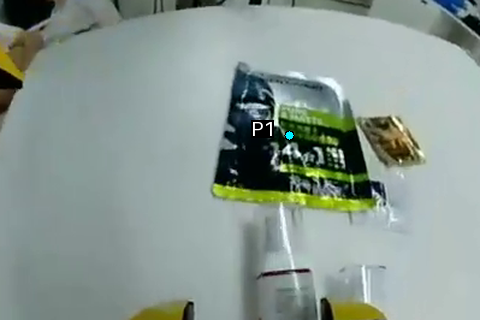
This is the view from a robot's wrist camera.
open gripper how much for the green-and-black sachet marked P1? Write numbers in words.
Twelve centimetres
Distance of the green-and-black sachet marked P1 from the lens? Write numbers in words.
Twenty centimetres
